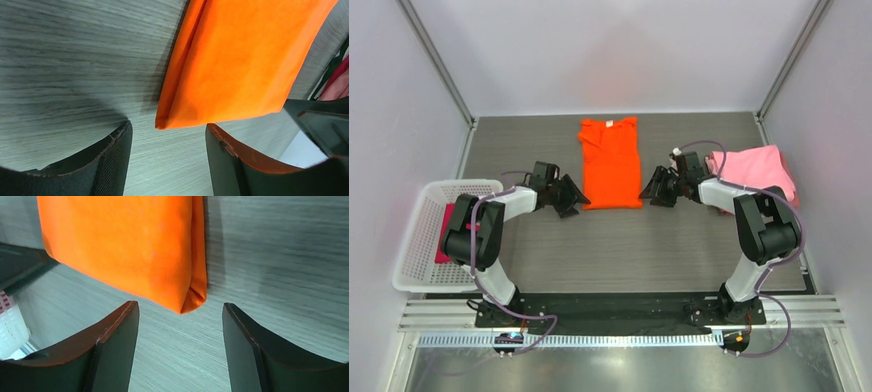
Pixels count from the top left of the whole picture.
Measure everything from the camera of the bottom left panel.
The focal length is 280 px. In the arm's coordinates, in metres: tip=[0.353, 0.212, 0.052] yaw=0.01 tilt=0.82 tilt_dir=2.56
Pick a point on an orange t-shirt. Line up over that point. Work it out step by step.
Orange t-shirt: pixel (120, 197)
Spot straight below the gripper: (219, 283)
Gap right in the picture ≈ -0.070 m
Gap up in the picture ≈ 0.048 m
Picture right, in the arm's axes = (cos(yaw), sin(yaw)) = (cos(0.01), sin(0.01)) = (1.000, 0.010)
Picture up, in the arm's axes = (-sin(yaw), cos(yaw)) = (-0.010, 1.000)
Move = gap right · picture right + gap up · picture up = -0.070 · (1.000, 0.010) + 0.048 · (-0.010, 1.000) = (-0.070, 0.047) m
Target = tip + move = (0.353, 0.212) + (-0.070, 0.047) = (0.283, 0.259) m
Length of the move = √((-0.070)² + 0.047²) = 0.084 m
Lined up before the move (within 0.02 m)? 0.084 ≥ 0.02, so no
